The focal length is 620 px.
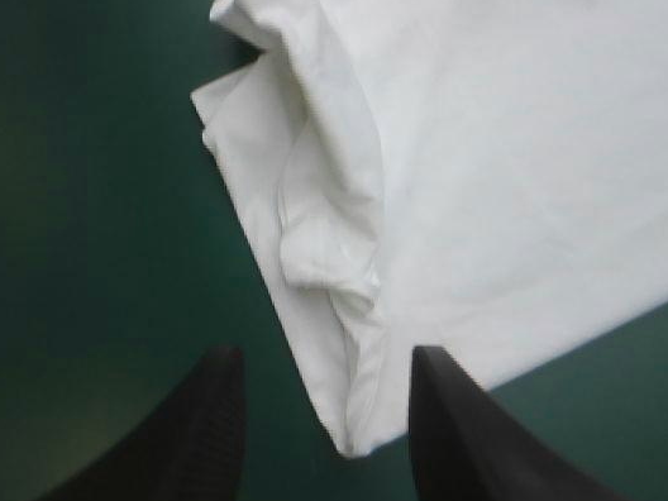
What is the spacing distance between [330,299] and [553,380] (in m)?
0.125

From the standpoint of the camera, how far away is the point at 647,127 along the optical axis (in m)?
0.359

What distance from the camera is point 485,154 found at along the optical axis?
0.359 m

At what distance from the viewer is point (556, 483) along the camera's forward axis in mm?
75

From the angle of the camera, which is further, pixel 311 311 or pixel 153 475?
pixel 311 311

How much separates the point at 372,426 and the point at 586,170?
0.186m

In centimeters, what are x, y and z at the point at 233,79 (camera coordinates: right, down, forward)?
(-6.0, -10.3, 37.2)

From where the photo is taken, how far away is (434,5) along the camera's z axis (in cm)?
37.5

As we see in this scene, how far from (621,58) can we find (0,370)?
1.294 ft

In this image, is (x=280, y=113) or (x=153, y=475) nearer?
(x=153, y=475)

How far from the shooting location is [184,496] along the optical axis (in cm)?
7.7

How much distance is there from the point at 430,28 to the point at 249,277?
18.3cm

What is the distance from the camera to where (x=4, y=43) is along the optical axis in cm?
38.2

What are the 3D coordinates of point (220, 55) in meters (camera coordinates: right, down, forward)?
(-0.069, -0.119, 0.377)

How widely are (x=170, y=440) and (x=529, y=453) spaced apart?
4.6cm

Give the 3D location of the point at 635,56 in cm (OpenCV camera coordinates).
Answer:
(17.6, -11.4, 36.7)

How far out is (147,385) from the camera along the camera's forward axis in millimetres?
343

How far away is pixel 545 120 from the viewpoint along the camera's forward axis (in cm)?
36.1

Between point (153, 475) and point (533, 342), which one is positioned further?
point (533, 342)

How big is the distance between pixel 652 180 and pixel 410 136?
136 mm

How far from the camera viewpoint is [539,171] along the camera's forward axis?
0.356 metres
